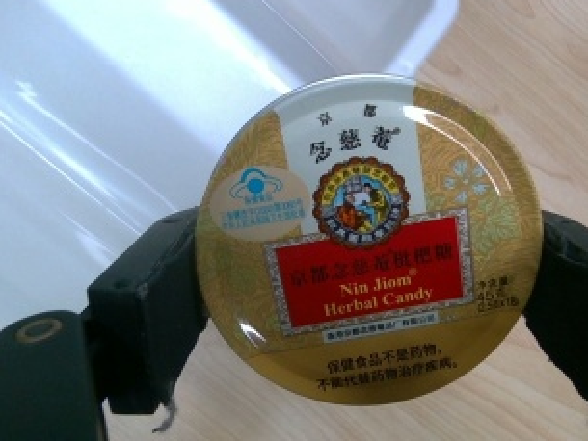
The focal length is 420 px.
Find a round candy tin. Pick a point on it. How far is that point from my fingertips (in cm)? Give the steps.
Where the fingertips would meet: at (360, 234), depth ≈ 11.2 cm
Round candy tin: at (369, 224), depth ≈ 7.8 cm
Forward = object depth − fingertip depth = 7.8 − 11.2 = -3.4 cm
Right of the fingertips ≈ -0.1 cm
Down from the fingertips ≈ -0.4 cm
Total distance = √(forward² + right² + down²) = √((-3.4)² + (-0.1)² + (-0.4)²) = 3.4 cm
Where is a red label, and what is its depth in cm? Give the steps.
Pixel: (344, 282)
Edges: (281, 290), (460, 258)
Apparent span = √((460 − 281)² + (290 − 258)²) = 182 px
Real span ≈ 3.5 cm
Distance from the camera = focal length × real span ÷ apparent span = 420 × 3.5 ÷ 182 = 8.1 cm
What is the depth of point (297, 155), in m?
0.075
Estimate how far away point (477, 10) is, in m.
0.250
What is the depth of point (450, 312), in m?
0.083
